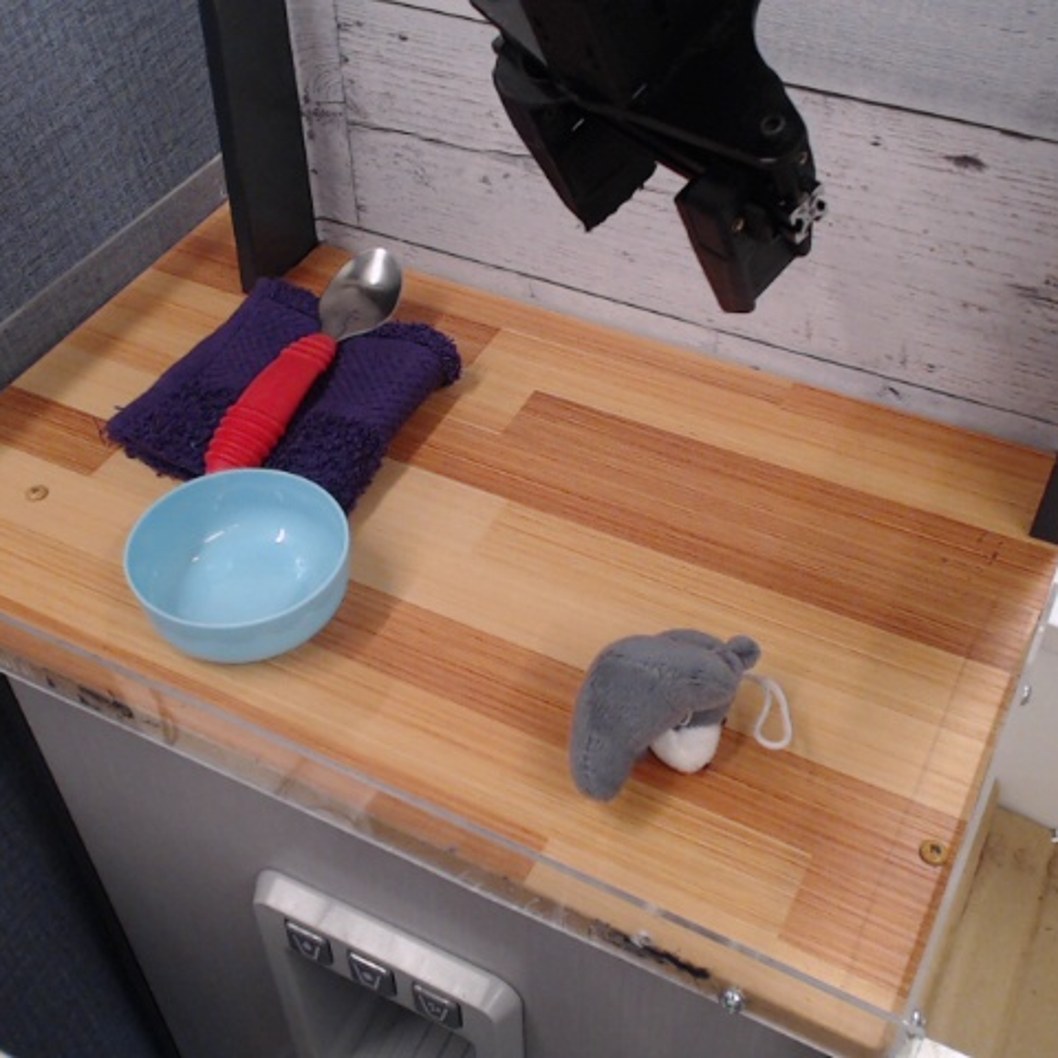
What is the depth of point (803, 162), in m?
0.294
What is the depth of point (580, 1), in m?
0.260
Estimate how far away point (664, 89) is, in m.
0.285
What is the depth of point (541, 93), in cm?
32.2
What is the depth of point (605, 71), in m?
0.277
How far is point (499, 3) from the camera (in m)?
0.314
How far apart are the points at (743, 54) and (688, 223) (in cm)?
3.8
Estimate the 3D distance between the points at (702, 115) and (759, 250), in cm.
5.0
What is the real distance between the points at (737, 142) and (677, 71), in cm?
2.6
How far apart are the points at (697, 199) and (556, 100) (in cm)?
5.7
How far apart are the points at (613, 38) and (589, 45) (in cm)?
0.6
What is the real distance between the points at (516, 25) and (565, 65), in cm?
2.6
